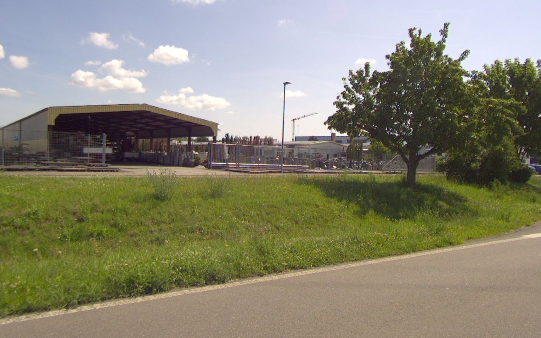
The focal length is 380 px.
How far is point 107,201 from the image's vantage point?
25.7 ft

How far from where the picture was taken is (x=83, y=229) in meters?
6.79

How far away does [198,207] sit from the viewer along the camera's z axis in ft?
28.4

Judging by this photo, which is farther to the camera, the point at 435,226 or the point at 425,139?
the point at 425,139

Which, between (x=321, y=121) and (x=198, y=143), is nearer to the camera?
(x=321, y=121)

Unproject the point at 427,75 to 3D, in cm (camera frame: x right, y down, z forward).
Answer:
(531, -308, 1341)

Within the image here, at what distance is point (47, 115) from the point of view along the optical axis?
26.3 meters

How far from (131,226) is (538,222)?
10.4 meters

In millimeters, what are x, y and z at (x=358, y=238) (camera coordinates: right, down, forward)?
(1553, 1197, 6946)

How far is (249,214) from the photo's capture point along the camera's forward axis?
29.8 feet

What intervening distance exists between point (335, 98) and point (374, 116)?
7.90ft

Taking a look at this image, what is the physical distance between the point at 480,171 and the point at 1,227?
2022cm

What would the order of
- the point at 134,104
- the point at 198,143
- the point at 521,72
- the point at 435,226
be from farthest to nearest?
the point at 198,143 > the point at 134,104 > the point at 521,72 > the point at 435,226

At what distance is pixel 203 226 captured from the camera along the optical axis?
315 inches

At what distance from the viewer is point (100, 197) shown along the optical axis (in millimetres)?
7987

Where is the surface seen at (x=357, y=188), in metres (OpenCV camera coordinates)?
(2.85, 0.63, 12.83)

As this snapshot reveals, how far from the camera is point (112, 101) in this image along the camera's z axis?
97.2ft

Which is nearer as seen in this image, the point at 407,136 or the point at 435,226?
the point at 435,226

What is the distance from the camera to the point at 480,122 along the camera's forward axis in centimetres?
1341

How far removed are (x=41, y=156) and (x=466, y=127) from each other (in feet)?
75.9

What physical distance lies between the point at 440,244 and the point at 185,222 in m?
5.00

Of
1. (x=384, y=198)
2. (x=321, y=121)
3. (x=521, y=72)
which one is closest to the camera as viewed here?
(x=384, y=198)

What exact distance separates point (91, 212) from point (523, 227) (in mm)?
9877
